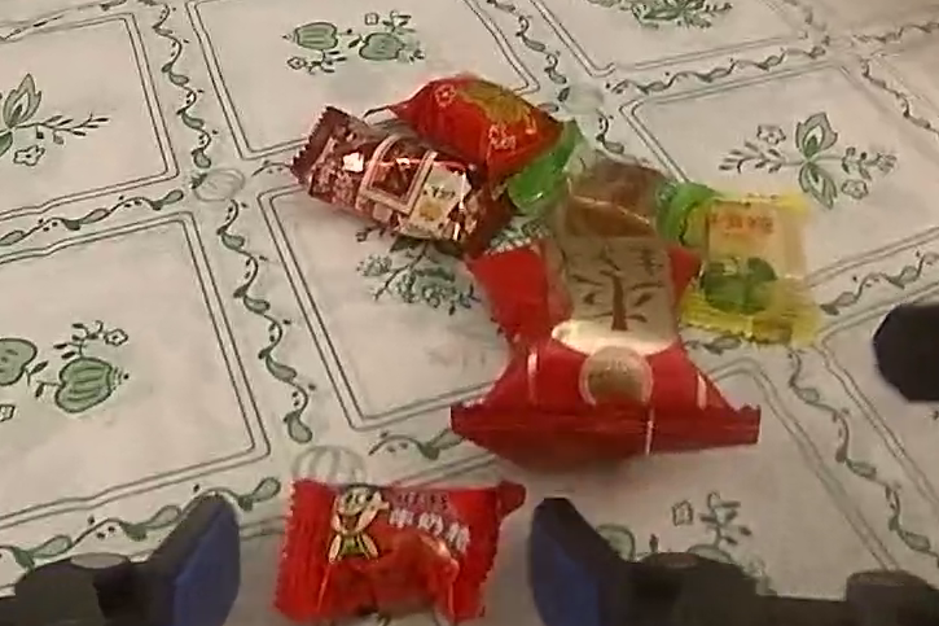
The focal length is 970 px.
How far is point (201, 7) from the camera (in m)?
0.287
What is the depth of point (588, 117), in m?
0.254
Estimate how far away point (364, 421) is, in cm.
18.8
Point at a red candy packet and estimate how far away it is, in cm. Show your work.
Location: (362, 548)
Endpoints: (283, 551), (494, 553)
Size in the image = sqrt((494 - 283)^2 + (553 - 551)^2) = 211 px
Real size ≈ 3.4 cm
Depth = focal length * real size / size in the image = 970 * 3.4 / 211 = 15.6 cm
